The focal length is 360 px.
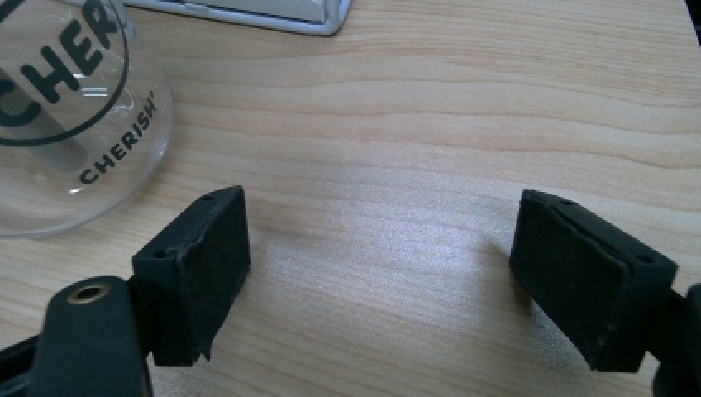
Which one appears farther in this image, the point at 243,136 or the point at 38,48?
the point at 243,136

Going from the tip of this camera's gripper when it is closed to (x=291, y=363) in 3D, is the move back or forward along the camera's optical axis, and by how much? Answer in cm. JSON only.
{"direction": "back", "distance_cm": 2.1}

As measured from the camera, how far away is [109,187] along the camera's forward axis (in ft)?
0.335

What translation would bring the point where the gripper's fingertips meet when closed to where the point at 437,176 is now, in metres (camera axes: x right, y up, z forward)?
(0.019, 0.014, 0.004)

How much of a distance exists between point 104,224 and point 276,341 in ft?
0.213

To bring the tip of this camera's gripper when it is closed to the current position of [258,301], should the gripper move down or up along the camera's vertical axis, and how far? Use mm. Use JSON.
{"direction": "down", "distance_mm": 22}

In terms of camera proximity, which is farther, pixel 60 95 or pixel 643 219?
pixel 643 219

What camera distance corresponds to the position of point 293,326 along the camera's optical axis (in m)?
0.095

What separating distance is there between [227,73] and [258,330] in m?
0.095

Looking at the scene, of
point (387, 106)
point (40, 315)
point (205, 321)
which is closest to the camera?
point (205, 321)

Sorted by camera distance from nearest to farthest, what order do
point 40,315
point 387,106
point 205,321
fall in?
point 205,321
point 40,315
point 387,106

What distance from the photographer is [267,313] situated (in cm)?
9.7

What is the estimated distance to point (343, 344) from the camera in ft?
0.306

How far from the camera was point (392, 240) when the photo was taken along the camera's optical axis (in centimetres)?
10.6

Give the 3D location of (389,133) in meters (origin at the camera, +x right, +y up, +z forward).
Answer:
(0.014, 0.022, 0.124)

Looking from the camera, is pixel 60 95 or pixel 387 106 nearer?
pixel 60 95

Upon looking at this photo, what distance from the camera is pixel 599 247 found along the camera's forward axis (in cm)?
6.4

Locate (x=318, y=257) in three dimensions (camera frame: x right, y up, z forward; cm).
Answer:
(-0.9, -1.7, 10.4)

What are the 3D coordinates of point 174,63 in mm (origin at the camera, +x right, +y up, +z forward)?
(-68, 52, 139)

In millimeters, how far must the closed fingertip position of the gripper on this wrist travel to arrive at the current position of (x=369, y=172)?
16

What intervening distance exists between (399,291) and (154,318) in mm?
61

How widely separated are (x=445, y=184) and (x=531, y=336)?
4.9cm

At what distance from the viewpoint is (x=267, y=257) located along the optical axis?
4.10 inches

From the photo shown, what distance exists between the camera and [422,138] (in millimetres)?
123

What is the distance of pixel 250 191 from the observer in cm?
11.4

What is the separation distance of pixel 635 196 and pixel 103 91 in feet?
0.508

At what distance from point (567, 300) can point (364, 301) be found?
4.8cm
